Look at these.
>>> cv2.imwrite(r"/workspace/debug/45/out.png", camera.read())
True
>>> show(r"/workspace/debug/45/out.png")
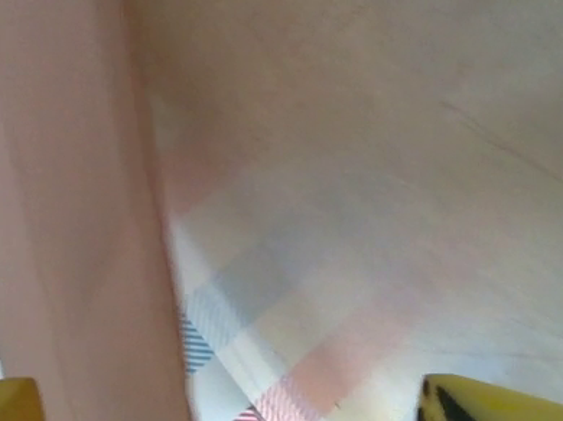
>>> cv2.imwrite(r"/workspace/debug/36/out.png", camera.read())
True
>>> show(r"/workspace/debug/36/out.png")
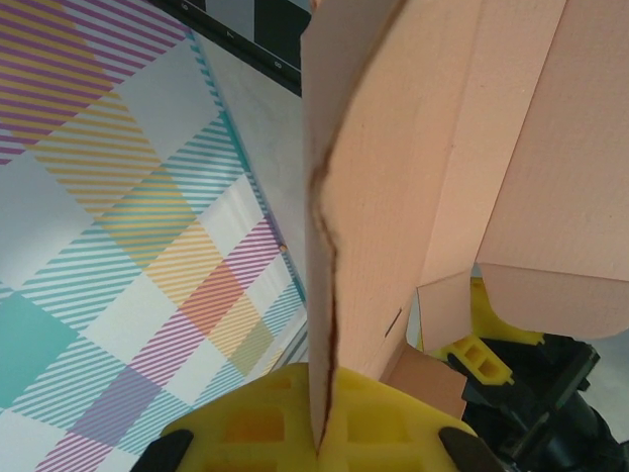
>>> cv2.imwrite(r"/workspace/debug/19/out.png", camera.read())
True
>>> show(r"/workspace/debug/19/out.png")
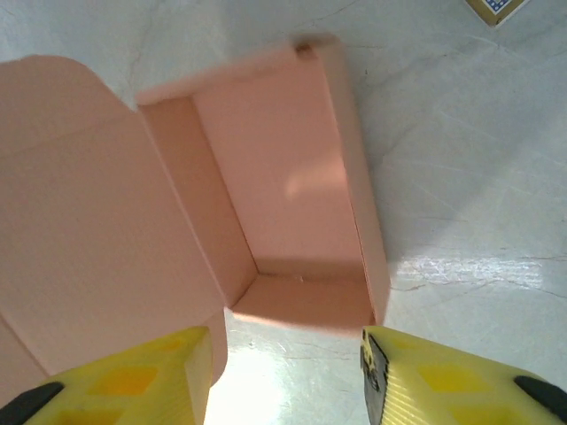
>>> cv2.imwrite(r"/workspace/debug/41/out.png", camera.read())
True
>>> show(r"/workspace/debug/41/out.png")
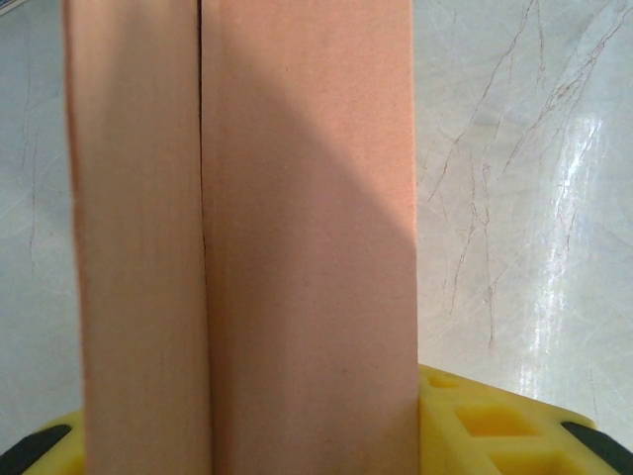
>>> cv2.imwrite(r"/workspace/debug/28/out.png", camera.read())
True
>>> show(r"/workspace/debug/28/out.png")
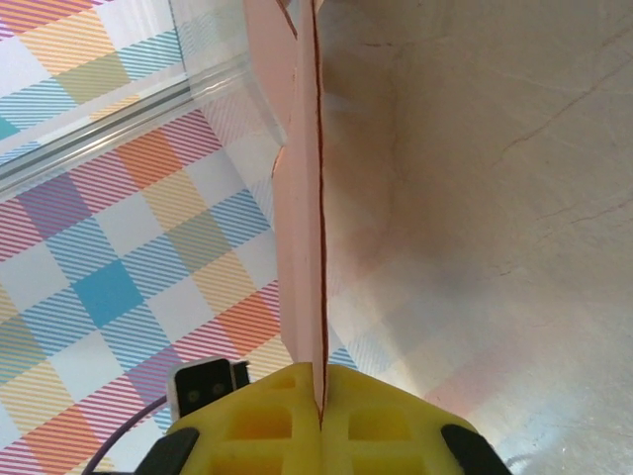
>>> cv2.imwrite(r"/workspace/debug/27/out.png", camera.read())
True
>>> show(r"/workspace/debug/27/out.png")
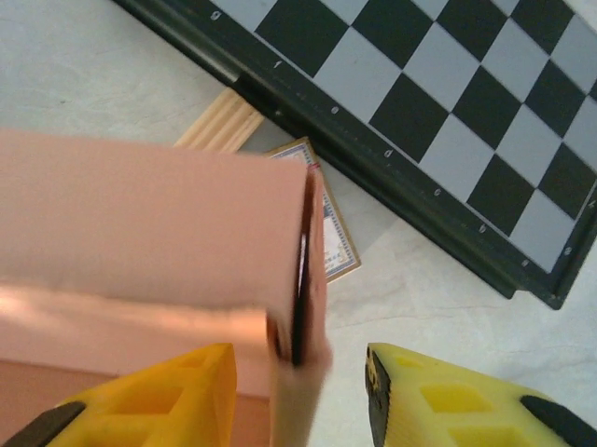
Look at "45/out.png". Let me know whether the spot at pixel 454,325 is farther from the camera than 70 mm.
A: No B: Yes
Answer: B
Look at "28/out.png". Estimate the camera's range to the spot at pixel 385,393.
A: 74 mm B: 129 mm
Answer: A
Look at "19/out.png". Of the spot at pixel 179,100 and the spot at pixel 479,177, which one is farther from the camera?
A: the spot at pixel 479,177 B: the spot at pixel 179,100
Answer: B
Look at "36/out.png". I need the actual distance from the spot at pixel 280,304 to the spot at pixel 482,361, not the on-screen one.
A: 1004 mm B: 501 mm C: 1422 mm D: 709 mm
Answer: B
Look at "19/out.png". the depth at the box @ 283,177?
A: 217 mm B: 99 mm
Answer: A
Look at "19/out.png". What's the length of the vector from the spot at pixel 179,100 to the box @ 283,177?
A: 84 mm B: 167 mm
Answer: A
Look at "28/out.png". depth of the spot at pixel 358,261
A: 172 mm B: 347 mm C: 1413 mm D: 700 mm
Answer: B
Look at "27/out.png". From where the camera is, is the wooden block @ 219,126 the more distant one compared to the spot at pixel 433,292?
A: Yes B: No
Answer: B
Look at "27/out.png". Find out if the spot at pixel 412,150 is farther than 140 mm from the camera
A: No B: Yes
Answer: B
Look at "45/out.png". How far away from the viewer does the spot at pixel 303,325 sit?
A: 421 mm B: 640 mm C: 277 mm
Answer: C
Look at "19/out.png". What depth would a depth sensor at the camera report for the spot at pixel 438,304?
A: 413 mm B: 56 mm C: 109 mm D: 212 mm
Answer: D
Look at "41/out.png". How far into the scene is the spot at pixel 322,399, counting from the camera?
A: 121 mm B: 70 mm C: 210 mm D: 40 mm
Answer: B
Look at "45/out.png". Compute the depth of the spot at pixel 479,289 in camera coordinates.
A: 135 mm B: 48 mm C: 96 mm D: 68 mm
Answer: A
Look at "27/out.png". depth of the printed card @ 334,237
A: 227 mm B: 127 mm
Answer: A
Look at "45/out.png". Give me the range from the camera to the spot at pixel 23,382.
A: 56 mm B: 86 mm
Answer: B
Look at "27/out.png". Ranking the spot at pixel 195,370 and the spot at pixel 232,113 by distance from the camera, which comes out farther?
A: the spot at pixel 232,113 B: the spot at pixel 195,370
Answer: A
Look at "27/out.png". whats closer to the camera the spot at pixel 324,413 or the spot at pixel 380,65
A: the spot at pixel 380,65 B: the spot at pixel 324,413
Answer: A
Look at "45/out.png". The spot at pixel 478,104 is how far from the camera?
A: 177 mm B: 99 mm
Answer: B
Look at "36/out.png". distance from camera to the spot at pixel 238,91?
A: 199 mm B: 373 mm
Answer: B
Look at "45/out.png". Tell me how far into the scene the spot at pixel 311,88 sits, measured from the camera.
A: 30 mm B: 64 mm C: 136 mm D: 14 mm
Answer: C
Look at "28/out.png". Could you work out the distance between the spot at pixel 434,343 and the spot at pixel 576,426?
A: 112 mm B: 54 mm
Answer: A
